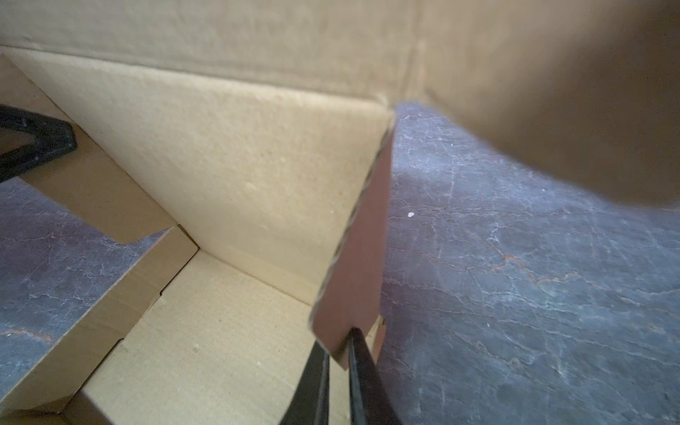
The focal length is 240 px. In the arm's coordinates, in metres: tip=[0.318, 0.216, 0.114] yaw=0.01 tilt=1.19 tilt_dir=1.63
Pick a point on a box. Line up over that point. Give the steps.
Box: pixel (239, 176)
Where the gripper would land: (333, 342)
Gap right in the picture ≈ -0.034 m
Gap up in the picture ≈ 0.048 m
Picture right, in the arm's axes = (cos(yaw), sin(yaw)) = (cos(0.01), sin(0.01)) = (1.000, 0.010)
Picture up, in the arm's axes = (-sin(yaw), cos(yaw)) = (-0.010, 1.000)
Move = gap right * picture right + gap up * picture up = -0.034 * (1.000, 0.010) + 0.048 * (-0.010, 1.000) = (-0.034, 0.048) m
New position = tip + move = (0.318, 0.216) + (-0.034, 0.048) = (0.284, 0.264) m
Distance to move = sqrt((-0.034)^2 + 0.048^2) = 0.059 m
Lined up before moving (within 0.02 m)? 0.059 >= 0.02, so no
